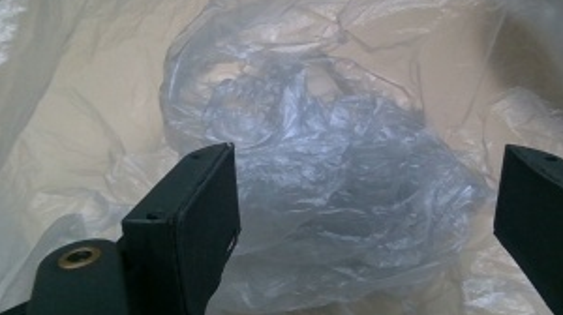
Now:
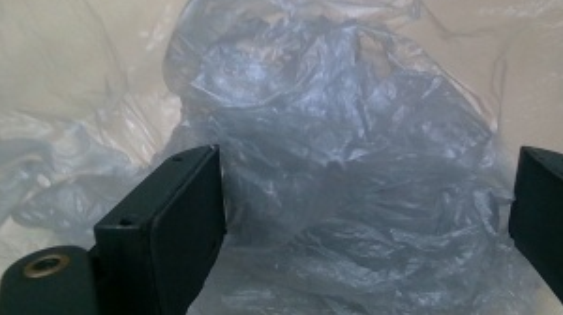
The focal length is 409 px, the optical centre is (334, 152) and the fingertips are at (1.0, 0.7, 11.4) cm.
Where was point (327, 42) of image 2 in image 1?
[291, 90]
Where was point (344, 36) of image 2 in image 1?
[299, 82]
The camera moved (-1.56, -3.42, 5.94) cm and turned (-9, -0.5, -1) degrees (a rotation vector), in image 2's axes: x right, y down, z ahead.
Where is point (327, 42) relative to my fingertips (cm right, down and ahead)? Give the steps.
Same point in image 1: (291, 90)
Lens distortion: small
Corrected for the turn = (291, 90) rotated by (9, 0.5, 1) degrees = (295, 21)
Shift in x = 295 - 327 = -32 px
Pixels from centre = 295 - 334 = -39 px
Depth = (focal length · move right - pixels from centre · move ahead) / shift = (409 · (-1.56) - (-39) · 5.94) / (-32) = (-638.04 - (-231.66)) / (-32) = -406.38 / (-32) = 12.7 cm
Right of the camera = (x - centre x) · depth / focal length = (327 - 334) · 12.7 / 409 = -0.2 cm
Down from the camera = (y - centre y) · depth / focal length = (42 - 152) · 12.7 / 409 = -3.4 cm
From the fingertips = (right, down, depth) - fingertips = (-0.2, -3.4, 12.7) - (1.0, 0.7, 11.4) = (-1.2, -4.1, 1.3) cm
Would the fingertips close on that exact spot? no
